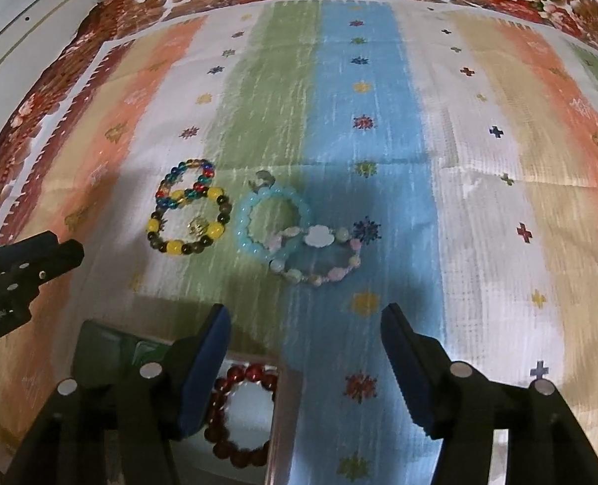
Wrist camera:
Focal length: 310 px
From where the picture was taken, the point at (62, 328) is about 9 inches away.
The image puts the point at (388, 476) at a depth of 6 inches.
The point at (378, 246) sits 9 inches from the camera.
